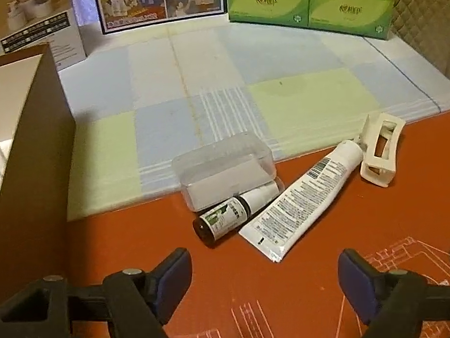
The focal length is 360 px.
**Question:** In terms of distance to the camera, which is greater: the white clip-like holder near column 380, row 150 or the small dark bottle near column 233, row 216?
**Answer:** white clip-like holder

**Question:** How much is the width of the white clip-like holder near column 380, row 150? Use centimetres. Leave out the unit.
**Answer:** 3.8

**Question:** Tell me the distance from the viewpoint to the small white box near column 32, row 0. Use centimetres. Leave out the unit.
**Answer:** 38.7

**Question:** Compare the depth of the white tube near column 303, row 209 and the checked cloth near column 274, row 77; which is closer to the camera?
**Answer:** white tube

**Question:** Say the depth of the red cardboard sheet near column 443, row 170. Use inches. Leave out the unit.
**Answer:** 14.4

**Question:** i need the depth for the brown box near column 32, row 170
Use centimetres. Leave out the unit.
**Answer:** 24.6

